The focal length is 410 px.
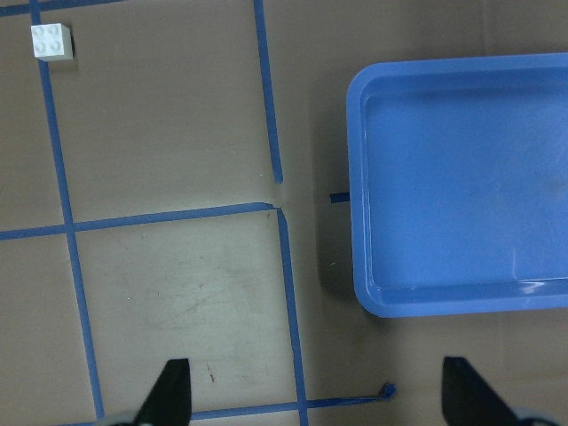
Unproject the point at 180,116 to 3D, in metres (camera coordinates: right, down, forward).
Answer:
(-0.116, -0.108, 0.451)

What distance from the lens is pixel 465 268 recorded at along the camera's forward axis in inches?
18.39

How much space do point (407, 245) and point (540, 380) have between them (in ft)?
0.748

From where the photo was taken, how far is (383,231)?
463 millimetres

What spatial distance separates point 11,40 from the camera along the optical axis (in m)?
0.444

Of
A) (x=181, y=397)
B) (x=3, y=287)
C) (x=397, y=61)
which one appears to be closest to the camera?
(x=181, y=397)

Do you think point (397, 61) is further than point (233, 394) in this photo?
No

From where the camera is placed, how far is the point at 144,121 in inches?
17.80

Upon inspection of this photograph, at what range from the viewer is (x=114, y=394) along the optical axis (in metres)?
0.487

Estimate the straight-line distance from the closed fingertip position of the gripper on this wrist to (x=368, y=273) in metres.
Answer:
0.304

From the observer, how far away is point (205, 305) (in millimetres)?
474

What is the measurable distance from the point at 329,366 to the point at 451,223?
0.215 m

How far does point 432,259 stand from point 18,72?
50.3 centimetres

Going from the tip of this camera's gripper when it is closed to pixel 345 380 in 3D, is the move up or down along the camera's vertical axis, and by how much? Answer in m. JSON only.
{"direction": "down", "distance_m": 0.137}

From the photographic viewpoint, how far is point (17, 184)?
46.0 centimetres

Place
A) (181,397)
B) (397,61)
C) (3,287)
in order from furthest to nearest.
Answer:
(3,287) > (397,61) > (181,397)

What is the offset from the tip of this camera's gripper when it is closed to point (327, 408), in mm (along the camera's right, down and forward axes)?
(37, 172, 327)

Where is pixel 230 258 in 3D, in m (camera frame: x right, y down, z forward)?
(-0.064, 0.050, 0.468)

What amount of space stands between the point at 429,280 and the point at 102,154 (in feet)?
1.293

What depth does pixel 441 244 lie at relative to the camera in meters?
0.464

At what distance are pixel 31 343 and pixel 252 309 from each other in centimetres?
26.3

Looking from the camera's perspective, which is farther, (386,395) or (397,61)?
(386,395)

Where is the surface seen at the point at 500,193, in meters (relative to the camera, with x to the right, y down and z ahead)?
(0.238, -0.023, 0.457)

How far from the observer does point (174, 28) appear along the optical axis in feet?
1.447

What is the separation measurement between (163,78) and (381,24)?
24.1 centimetres

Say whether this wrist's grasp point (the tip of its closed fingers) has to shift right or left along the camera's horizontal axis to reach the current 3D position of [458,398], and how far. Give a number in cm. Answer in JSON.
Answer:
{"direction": "right", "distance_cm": 4.2}

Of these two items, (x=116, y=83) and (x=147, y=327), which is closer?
(x=116, y=83)
